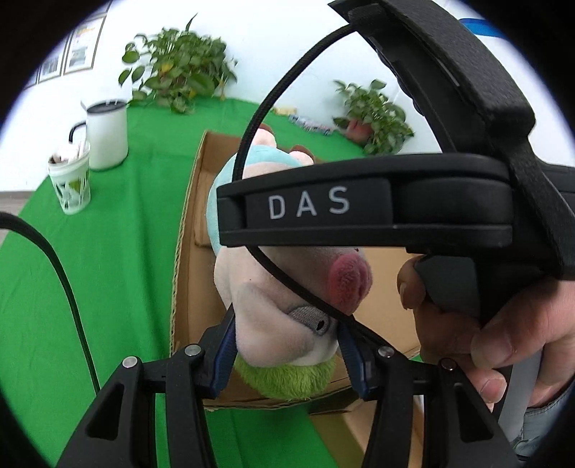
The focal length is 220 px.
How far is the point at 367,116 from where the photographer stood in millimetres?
820

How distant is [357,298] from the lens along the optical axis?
0.10m

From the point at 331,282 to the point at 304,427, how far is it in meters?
0.16

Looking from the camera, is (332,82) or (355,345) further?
(332,82)

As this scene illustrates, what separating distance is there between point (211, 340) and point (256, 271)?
36 mm

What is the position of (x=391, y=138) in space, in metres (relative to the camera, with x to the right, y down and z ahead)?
(0.457, -0.495, 0.823)

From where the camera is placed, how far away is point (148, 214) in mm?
242

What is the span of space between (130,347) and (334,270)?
18.1cm

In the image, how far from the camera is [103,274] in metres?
0.17

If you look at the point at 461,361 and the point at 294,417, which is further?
the point at 294,417

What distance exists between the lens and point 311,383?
98mm

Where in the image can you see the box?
[191, 230]

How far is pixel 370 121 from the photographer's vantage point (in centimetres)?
82.5

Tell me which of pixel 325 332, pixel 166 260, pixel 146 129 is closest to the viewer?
pixel 325 332

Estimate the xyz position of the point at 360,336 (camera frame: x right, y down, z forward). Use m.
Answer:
(0.031, 0.038, 0.088)

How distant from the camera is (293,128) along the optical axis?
0.77 m

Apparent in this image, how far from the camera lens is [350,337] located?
88 millimetres

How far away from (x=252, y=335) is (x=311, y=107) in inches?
46.66
